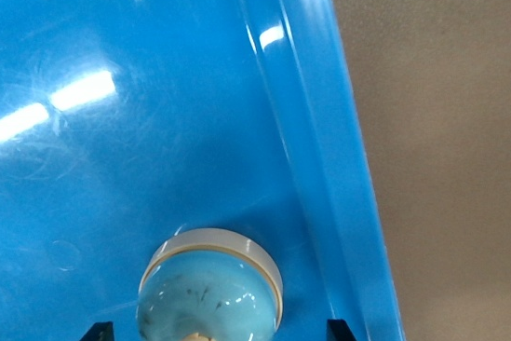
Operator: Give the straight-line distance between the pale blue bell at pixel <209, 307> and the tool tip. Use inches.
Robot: 1.4
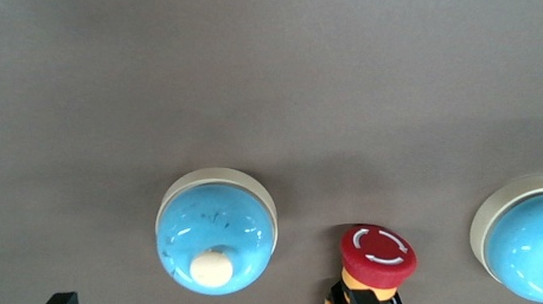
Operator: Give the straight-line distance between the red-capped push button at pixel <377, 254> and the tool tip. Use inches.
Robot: 3.9
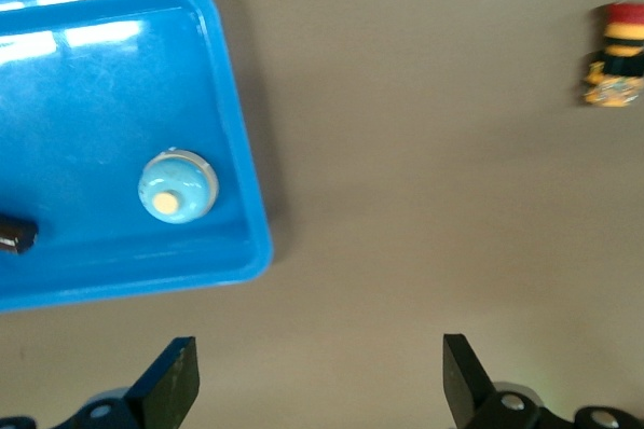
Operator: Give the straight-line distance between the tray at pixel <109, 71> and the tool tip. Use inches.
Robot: 11.9
